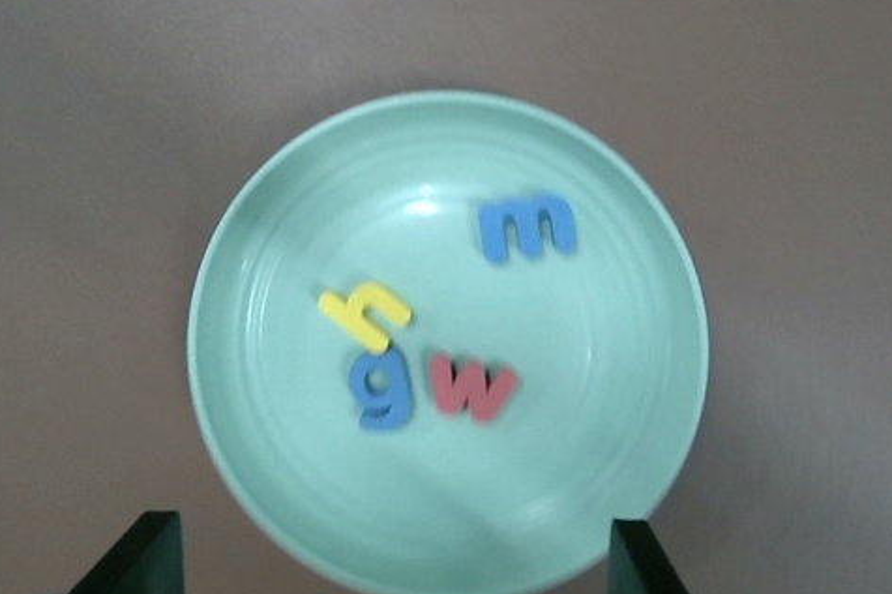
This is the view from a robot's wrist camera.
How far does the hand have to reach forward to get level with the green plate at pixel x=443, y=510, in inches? About 5.4in, forward only.
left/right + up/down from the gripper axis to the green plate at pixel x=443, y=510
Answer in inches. Go 0.4in to the right and 1.9in down.
